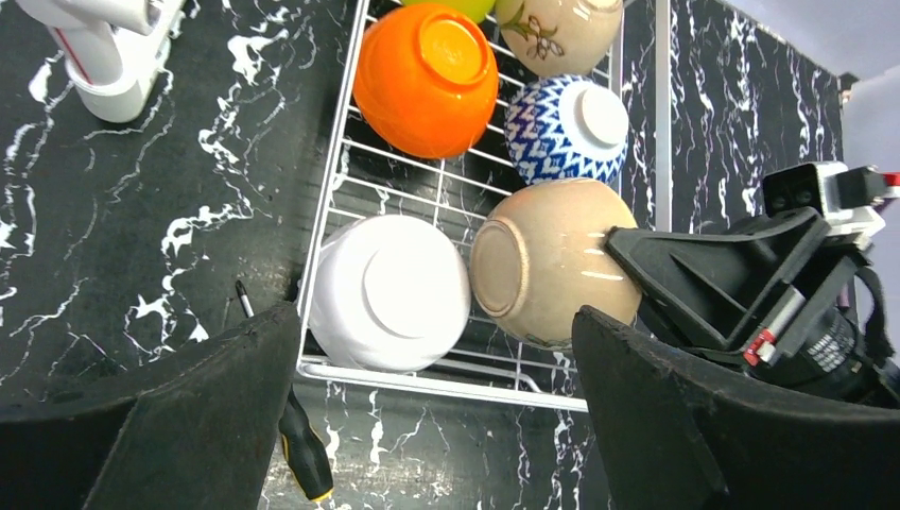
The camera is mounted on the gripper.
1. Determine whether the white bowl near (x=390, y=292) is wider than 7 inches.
no
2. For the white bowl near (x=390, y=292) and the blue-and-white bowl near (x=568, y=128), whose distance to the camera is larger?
blue-and-white bowl
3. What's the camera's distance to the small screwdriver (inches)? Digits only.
11.8
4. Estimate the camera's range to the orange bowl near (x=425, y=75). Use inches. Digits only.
11.9
